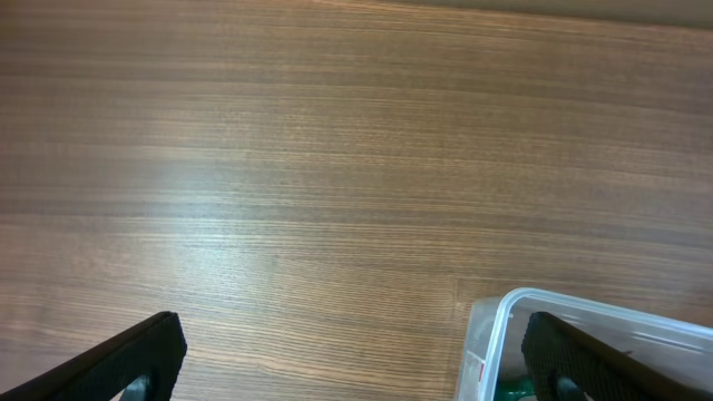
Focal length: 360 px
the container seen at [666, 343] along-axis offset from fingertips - 0.15 m
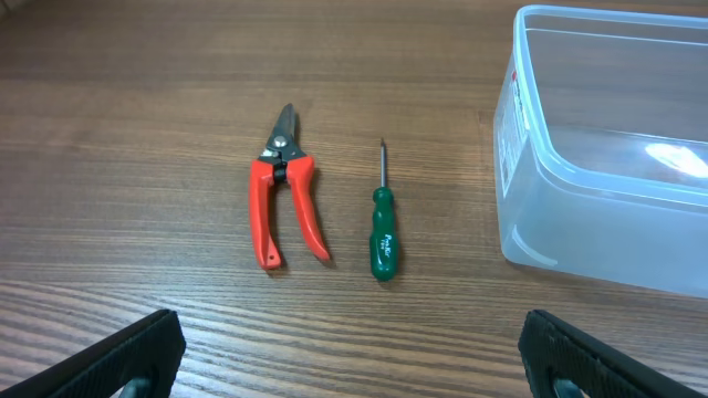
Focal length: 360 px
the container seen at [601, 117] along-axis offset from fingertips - 0.25 m
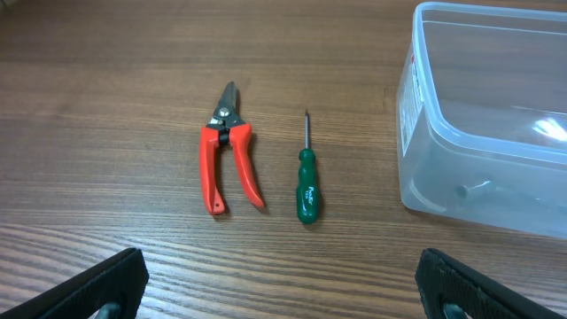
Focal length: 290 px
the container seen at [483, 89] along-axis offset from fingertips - 0.25 m
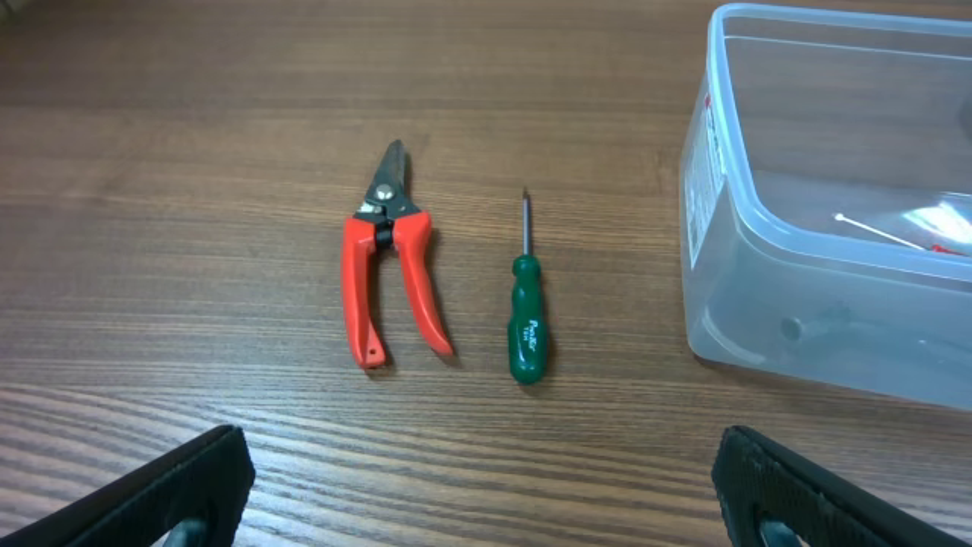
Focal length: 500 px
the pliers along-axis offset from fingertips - 0.20 m
